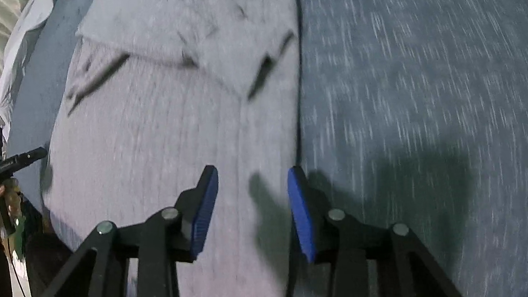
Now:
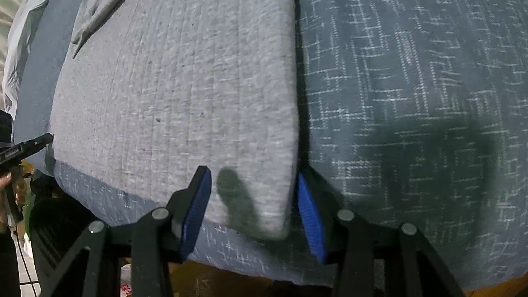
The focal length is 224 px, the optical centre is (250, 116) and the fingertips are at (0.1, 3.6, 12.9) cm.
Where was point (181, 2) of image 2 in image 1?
[177, 106]
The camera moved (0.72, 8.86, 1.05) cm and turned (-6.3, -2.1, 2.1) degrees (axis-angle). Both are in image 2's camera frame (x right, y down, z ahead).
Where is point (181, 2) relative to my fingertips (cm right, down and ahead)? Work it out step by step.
Same point in image 1: (177, 106)
Lens distortion: too large to triangulate
Estimated depth ~ 20.2 cm
Right of the camera ~ -7.2 cm
Down from the camera ~ -11.8 cm
Offset = (right, down, depth) - fingertips = (-7.2, -11.8, 20.2) - (0.1, 3.6, 12.9) = (-7.3, -15.4, 7.3) cm
If I closed now, would that point be between the fingertips? no
